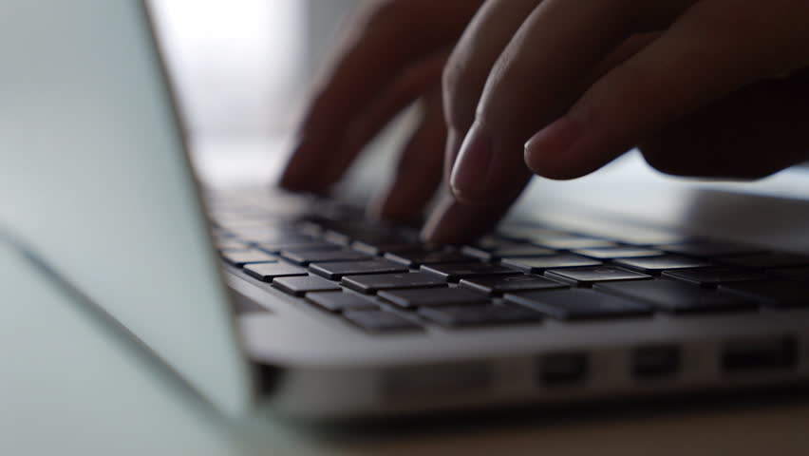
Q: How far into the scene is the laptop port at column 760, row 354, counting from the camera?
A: Roughly 0.194 m.
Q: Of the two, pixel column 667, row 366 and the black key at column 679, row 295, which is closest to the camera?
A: Pixel column 667, row 366.
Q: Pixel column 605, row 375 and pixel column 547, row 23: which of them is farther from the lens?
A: Pixel column 547, row 23.
